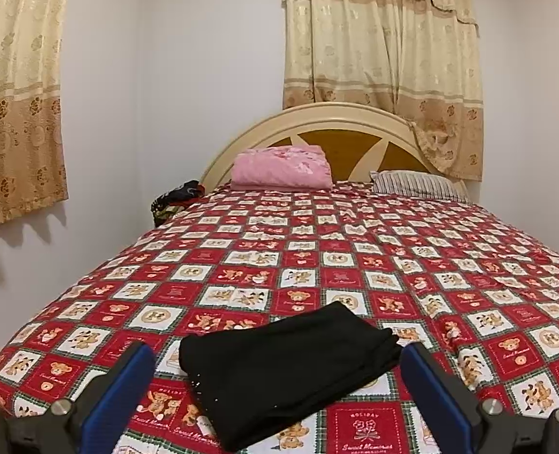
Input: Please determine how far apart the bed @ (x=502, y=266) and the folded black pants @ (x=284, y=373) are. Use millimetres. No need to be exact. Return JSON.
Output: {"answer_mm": 661}
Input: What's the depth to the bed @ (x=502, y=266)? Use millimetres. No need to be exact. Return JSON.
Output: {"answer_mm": 610}
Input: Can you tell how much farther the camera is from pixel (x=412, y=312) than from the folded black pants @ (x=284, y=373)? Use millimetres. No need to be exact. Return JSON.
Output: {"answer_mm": 167}
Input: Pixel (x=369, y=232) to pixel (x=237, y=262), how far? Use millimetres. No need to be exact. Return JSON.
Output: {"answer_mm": 432}
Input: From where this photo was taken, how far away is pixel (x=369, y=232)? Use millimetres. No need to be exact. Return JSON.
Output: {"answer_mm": 878}
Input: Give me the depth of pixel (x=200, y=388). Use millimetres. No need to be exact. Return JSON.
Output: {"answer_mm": 266}
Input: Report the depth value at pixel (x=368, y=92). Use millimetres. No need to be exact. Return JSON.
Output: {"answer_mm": 1683}
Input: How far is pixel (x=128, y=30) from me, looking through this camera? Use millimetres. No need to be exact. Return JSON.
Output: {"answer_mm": 1507}
